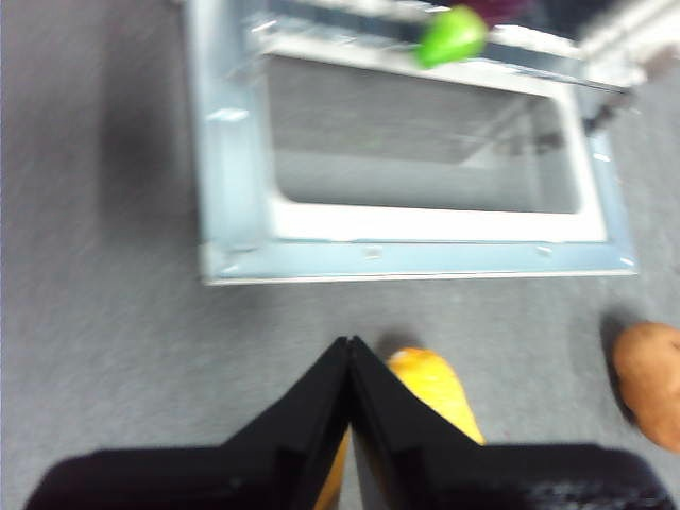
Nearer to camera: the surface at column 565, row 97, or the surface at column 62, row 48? the surface at column 62, row 48
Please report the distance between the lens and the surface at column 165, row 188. approximately 26.8 centimeters
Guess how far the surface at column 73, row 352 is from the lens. approximately 23.6 centimeters
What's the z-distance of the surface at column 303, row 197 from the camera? approximately 30.1 centimeters
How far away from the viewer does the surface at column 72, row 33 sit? approximately 26.6 centimeters
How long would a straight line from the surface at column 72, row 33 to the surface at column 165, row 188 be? approximately 9.9 centimeters
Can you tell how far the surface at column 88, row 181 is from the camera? approximately 25.3 centimeters
